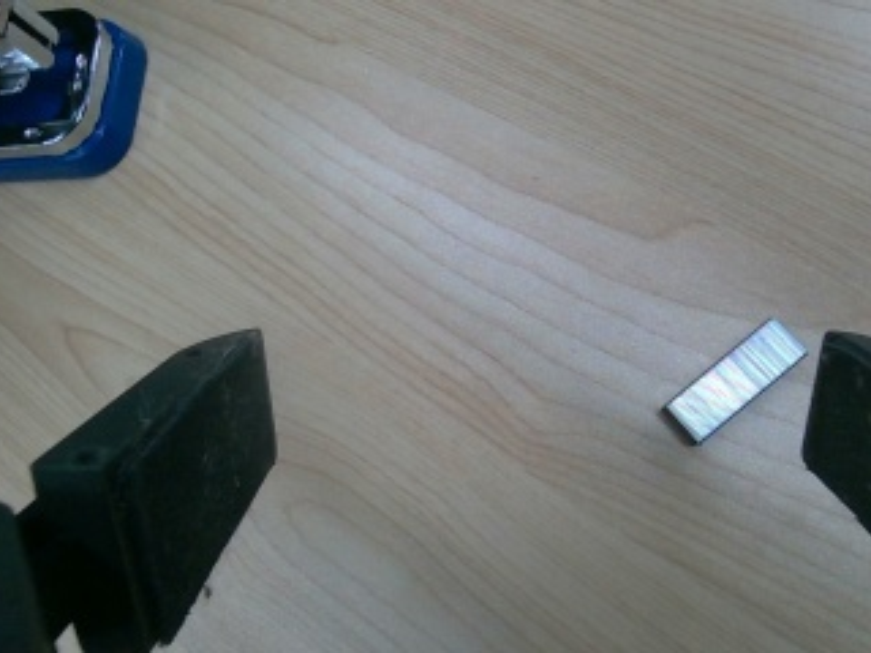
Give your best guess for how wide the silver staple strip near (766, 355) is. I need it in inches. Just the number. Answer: 0.5
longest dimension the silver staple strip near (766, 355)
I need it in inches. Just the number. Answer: 1.4
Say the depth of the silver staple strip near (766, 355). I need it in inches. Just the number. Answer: 5.8
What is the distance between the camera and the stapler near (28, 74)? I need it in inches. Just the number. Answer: 7.5
